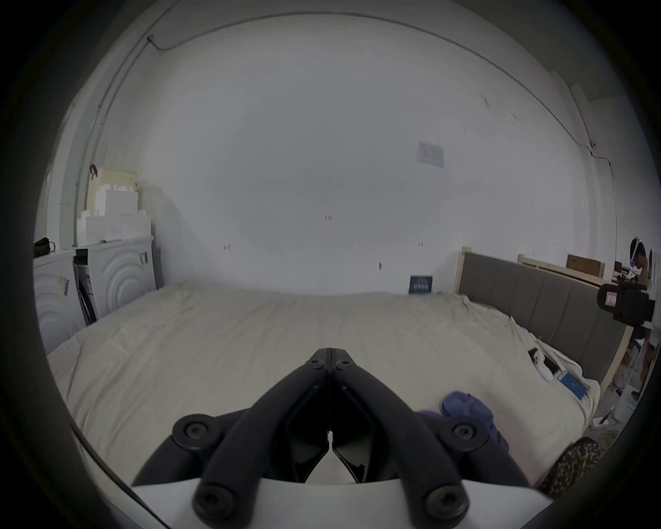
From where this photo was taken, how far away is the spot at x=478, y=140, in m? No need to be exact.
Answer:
1.04 meters
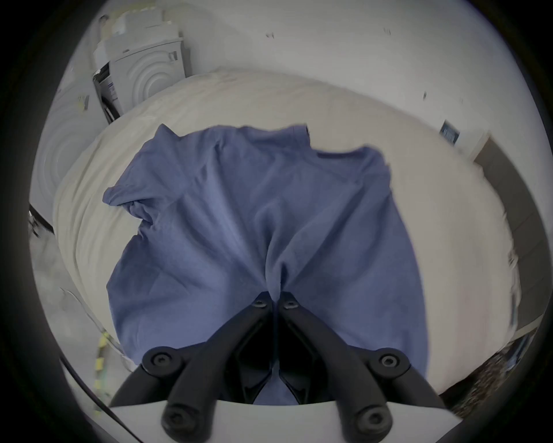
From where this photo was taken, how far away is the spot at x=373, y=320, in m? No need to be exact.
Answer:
0.13 meters
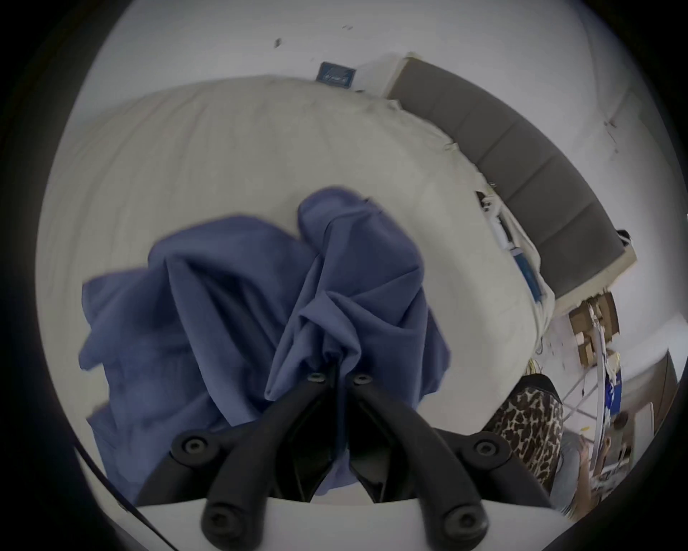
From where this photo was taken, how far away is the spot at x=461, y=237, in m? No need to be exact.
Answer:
0.28 meters
